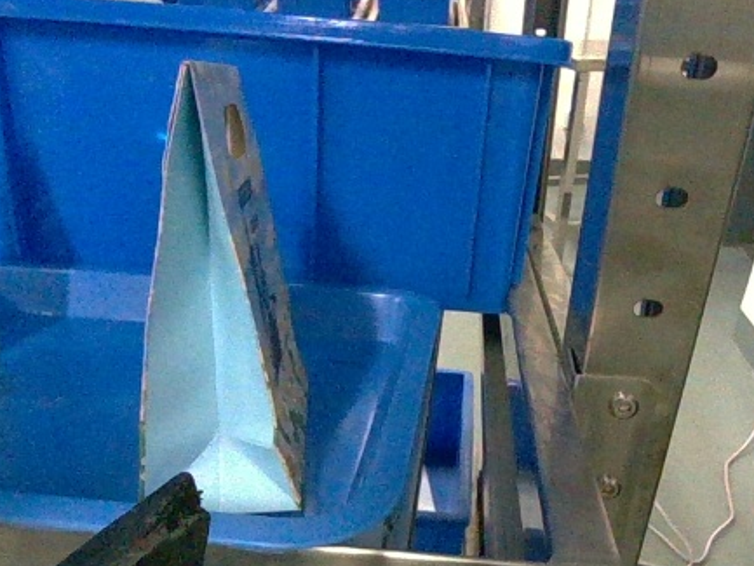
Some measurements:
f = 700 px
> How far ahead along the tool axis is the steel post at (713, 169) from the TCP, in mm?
The steel post at (713, 169) is 190 mm ahead.
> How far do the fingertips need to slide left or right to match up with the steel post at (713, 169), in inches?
About 3.8 in to the right.
